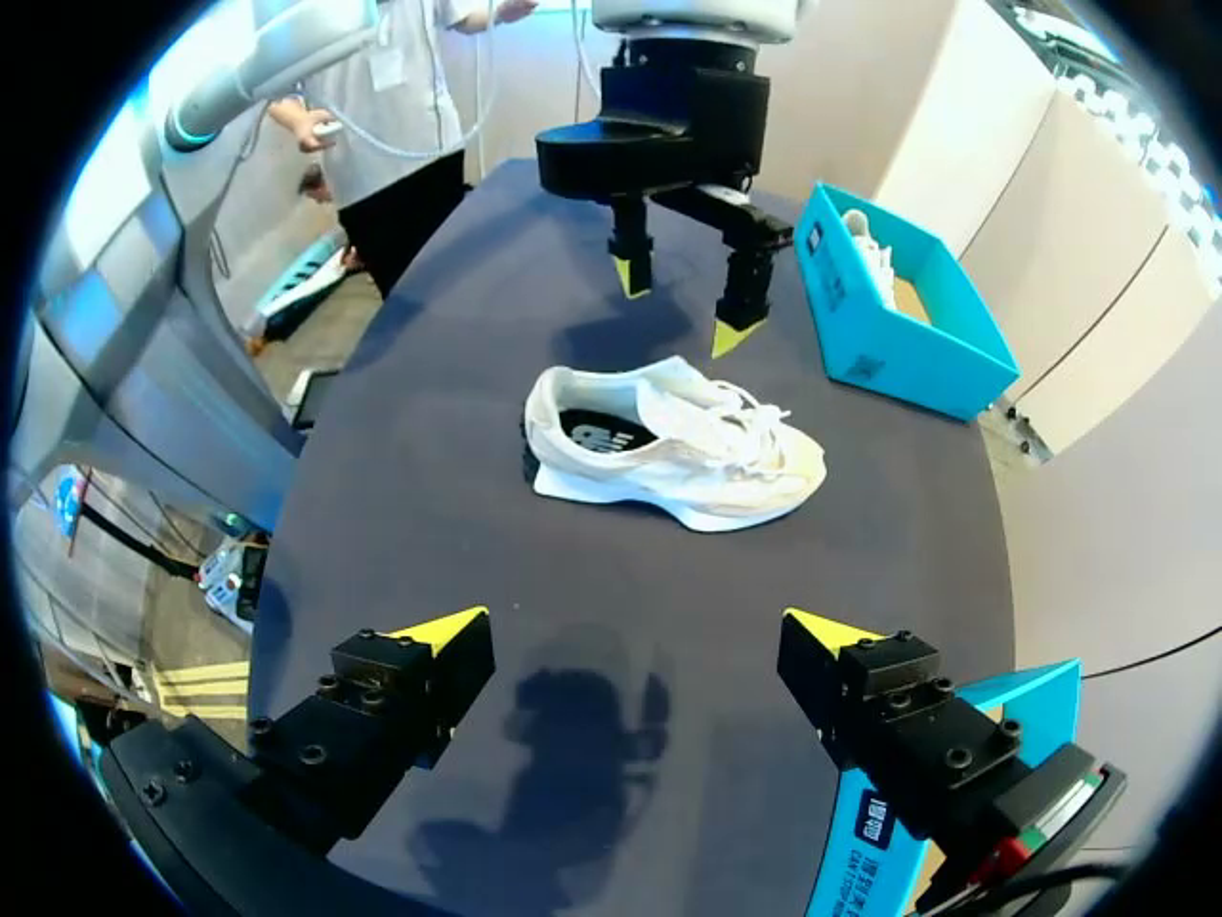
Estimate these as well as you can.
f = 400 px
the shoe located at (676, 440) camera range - 29.9cm
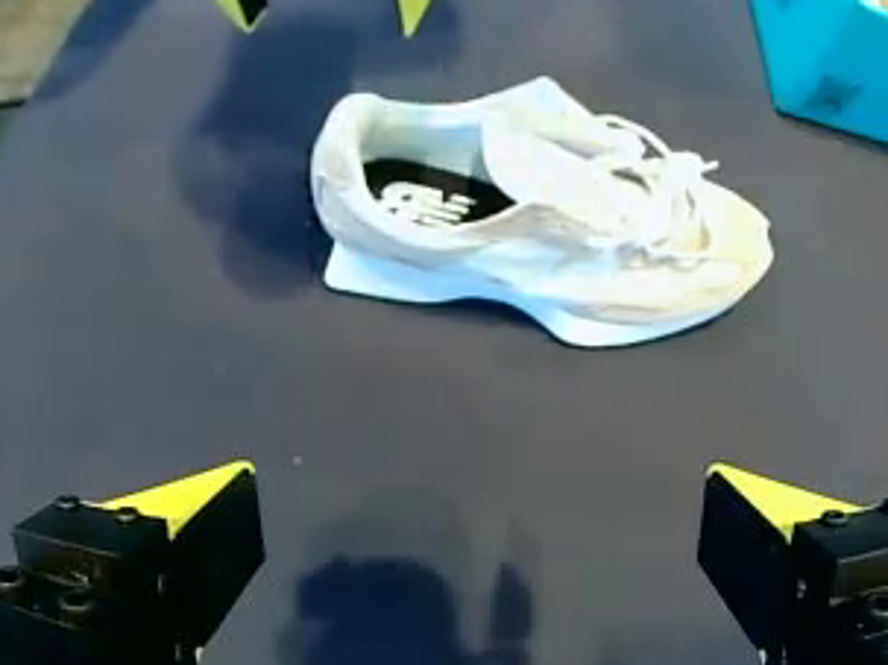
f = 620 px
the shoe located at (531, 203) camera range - 29.7cm
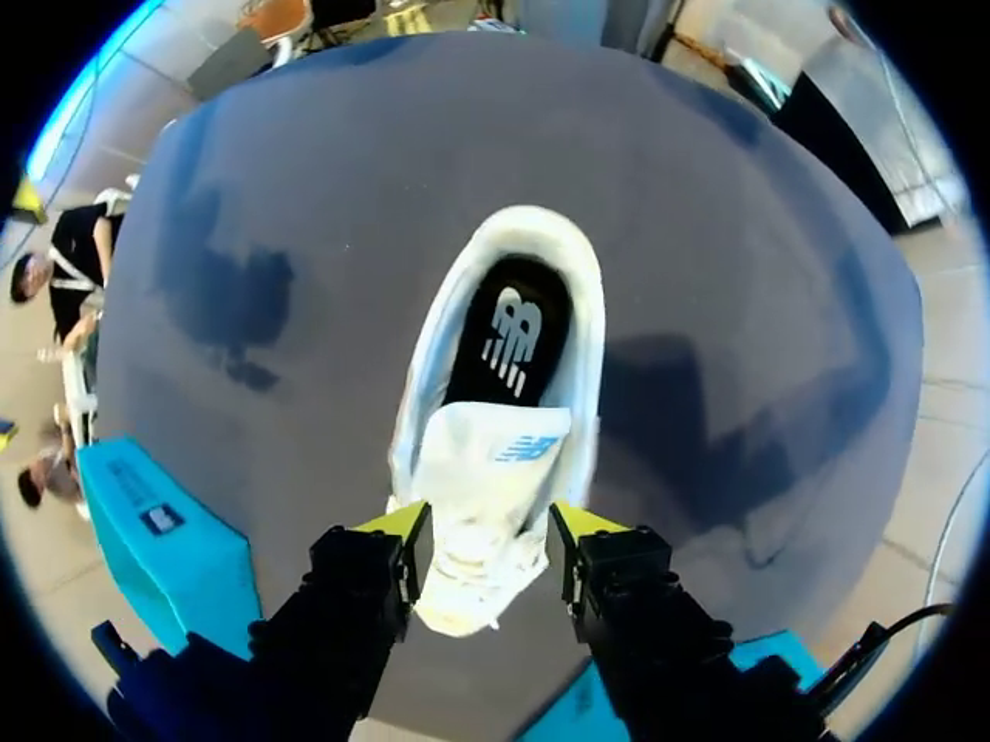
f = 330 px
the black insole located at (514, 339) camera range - 19.1cm
